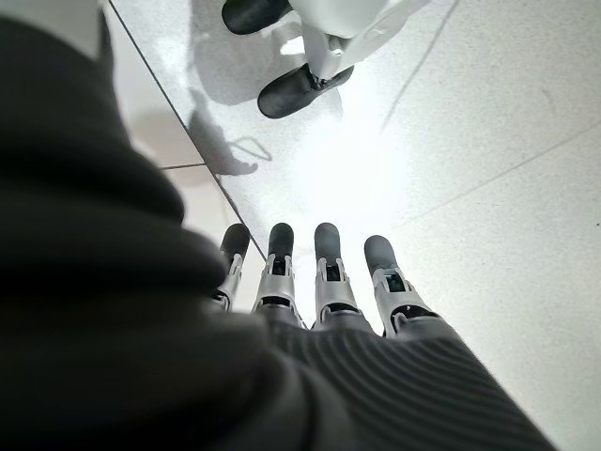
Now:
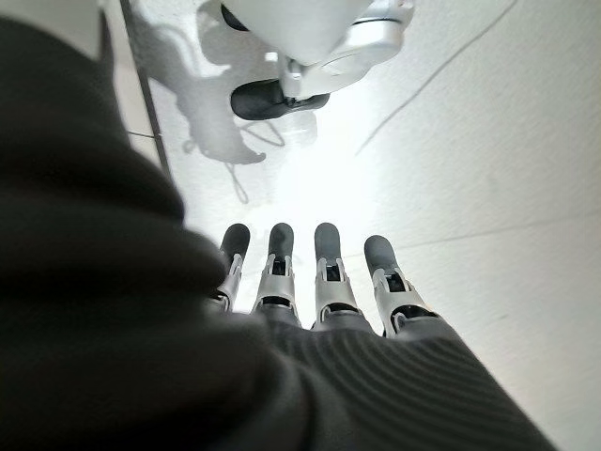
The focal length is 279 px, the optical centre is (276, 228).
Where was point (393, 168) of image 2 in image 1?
[439, 114]
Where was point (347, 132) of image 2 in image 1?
[381, 94]
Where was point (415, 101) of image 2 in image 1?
[442, 39]
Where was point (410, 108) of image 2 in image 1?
[439, 47]
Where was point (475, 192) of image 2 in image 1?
[532, 109]
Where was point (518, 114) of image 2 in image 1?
[550, 17]
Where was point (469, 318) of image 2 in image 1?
[562, 240]
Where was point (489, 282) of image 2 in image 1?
[573, 197]
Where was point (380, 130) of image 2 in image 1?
[414, 80]
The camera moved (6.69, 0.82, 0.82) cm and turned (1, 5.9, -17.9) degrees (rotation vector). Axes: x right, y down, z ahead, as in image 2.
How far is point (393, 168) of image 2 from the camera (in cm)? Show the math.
Same point in image 1: (439, 114)
Lens distortion: small
Corrected for the turn = (439, 114) rotated by (-1, -5.9, 17.9) degrees = (426, 174)
Shift in x = 426 - 393 = 33 px
Pixels from centre = 426 - 276 = 150 px
Depth = (focal length · move right - pixels from centre · move ahead) / shift = (279 · 6.69 - 150 · 0.82) / 33 = (1866.51 - 123) / 33 = 1743.51 / 33 = 52.8 cm
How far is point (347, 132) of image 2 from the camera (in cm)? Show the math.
Same point in image 1: (381, 94)
Lens distortion: small
Corrected for the turn = (381, 94) rotated by (-1, -5.9, 17.9) degrees = (382, 137)
Shift in x = 382 - 347 = 35 px
Pixels from centre = 382 - 276 = 106 px
Depth = (focal length · move right - pixels from centre · move ahead) / shift = (279 · 6.69 - 106 · 0.82) / 35 = (1866.51 - 86.92) / 35 = 1779.59 / 35 = 50.8 cm
